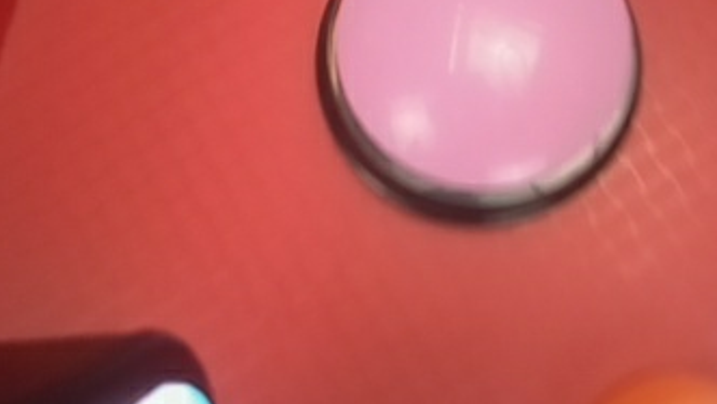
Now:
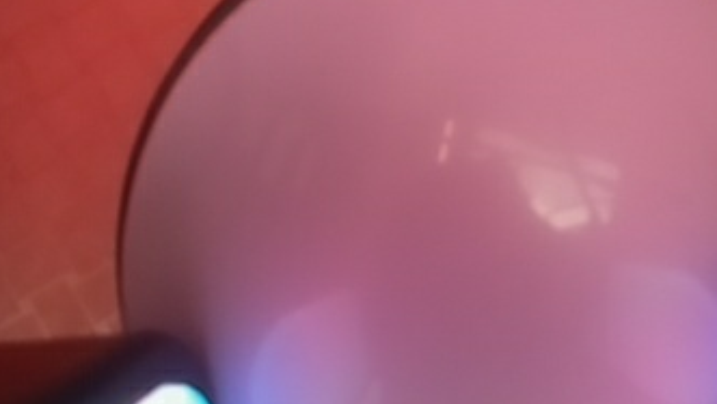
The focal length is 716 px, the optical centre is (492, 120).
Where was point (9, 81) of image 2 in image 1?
[240, 8]
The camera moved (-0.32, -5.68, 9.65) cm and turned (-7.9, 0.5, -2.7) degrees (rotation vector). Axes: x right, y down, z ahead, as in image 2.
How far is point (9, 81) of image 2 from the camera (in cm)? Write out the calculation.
Same point in image 1: (240, 8)
Lens distortion: too large to triangulate
Estimated depth ~ 9.6 cm
